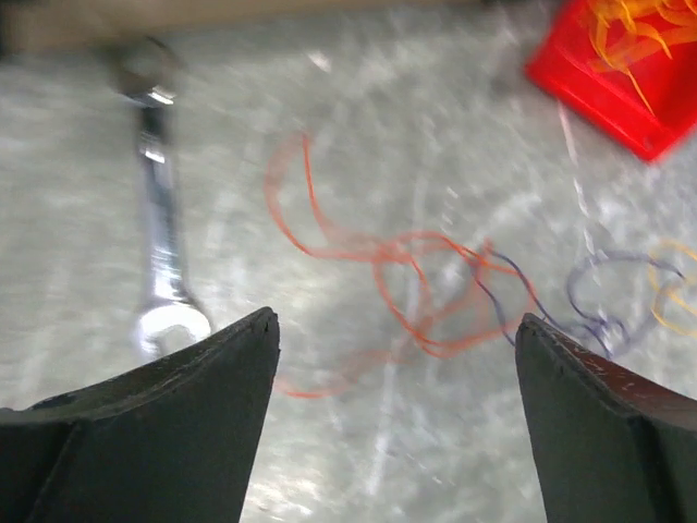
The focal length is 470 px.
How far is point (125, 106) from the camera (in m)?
0.323
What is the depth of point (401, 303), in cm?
34.2
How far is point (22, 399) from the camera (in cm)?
30.4
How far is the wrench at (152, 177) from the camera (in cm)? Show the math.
Physical size ≈ 20.0 cm
Edges: (136, 43), (172, 330)
Apparent size = √((172 - 136)² + (330 - 43)²) = 289 px
Distance from the camera = focal length · physical size / apparent size = 470 · 20.0 / 289 = 32.5 cm
